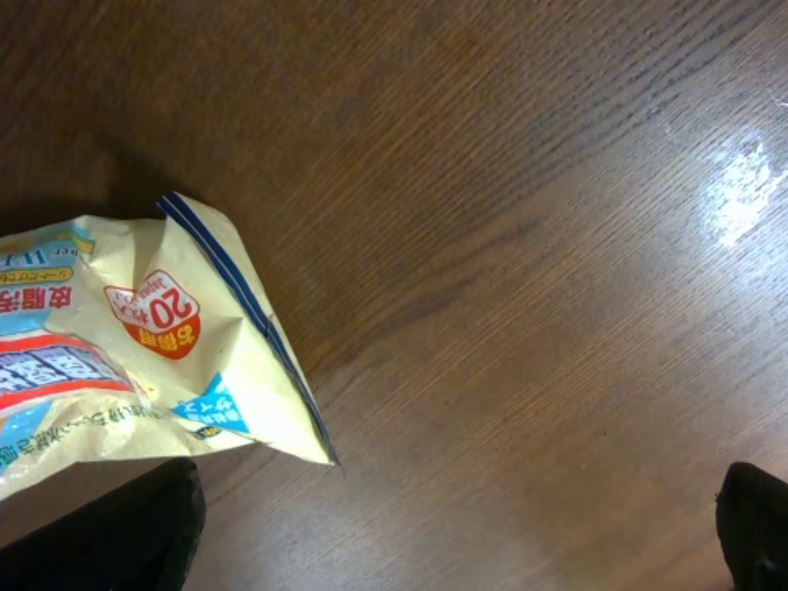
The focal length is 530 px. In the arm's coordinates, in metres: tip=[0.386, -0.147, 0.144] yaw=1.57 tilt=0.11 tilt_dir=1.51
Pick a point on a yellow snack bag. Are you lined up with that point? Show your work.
Yellow snack bag: pixel (119, 358)
Going straight down, the gripper lands at: (423, 228)
Error right in the image ~ -0.112 m
Error up in the image ~ -0.030 m
Image right, in the arm's axes = (cos(yaw), sin(yaw)) = (cos(1.57), sin(1.57)) = (0.001, 1.000)
Image up, in the arm's axes = (-sin(yaw), cos(yaw)) = (-1.000, 0.001)
Move = error right * image right + error up * image up = -0.112 * (0.001, 1.000) + (-0.030) * (-1.000, 0.001) = (0.030, -0.112) m
Target = tip + move = (0.386, -0.147) + (0.030, -0.112) = (0.416, -0.259) m
Length of the move = sqrt(0.030**2 + (-0.112)**2) = 0.116 m
Lined up (within 0.02 m)? 0.116 >= 0.02, so no
